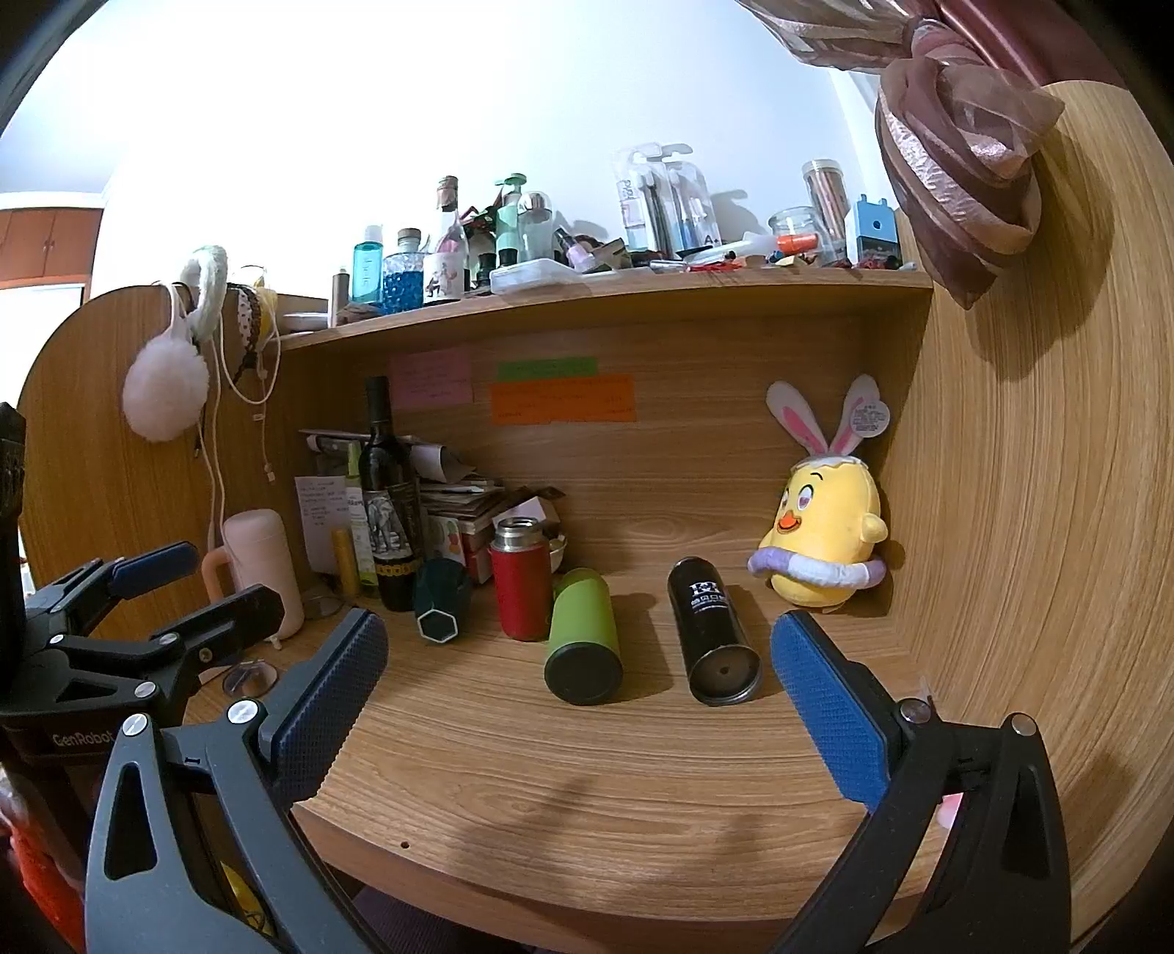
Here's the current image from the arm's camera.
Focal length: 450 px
Query: What depth does the camera see the red cup seen at (519, 551) at? Tell me briefly.
Result: The camera is 44.4 cm from the red cup seen at (519, 551).
Query: Tell me the width of the red cup seen at (519, 551) in the real world. Tell me briefly.
Result: Somewhere near 5.9 cm.
Query: Tell me: the chick toy or the wine bottle seen at (385, 468), which is nearer the camera? Tell me briefly.
Result: The chick toy is nearer.
Query: Report the longest visible dimension of the red cup seen at (519, 551). Tell me briefly.
Result: That's around 13.4 cm.
Query: The green cup seen at (585, 671) — depth? Tell me briefly.
Result: Its depth is about 35.1 cm.
